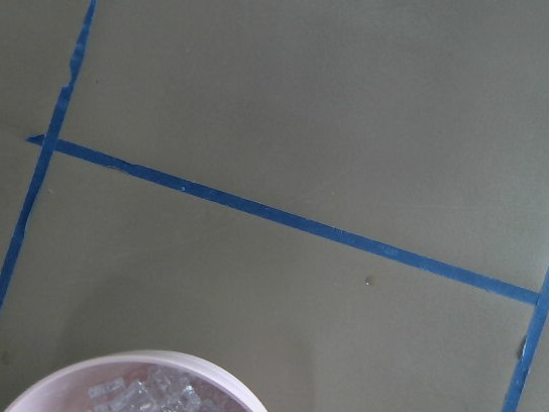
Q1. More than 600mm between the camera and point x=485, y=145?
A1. no

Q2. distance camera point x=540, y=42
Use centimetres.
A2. Depth: 35cm.

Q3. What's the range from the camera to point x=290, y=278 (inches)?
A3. It's 14in away.

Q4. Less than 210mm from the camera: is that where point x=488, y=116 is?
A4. no

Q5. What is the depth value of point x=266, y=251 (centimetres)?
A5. That's 36cm.

